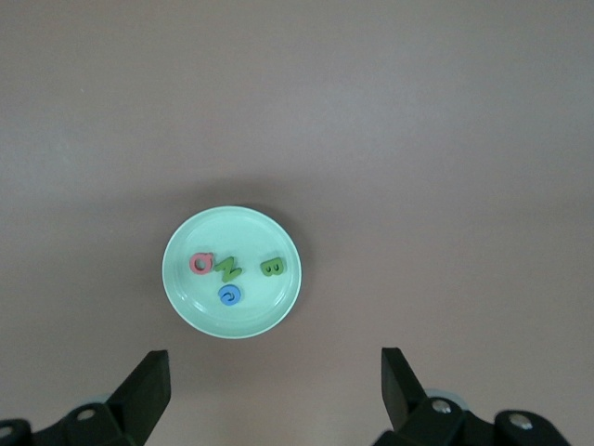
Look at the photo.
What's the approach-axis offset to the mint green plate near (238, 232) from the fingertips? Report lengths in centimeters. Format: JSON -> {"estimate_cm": 36.1}
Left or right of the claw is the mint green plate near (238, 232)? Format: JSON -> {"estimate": "left"}
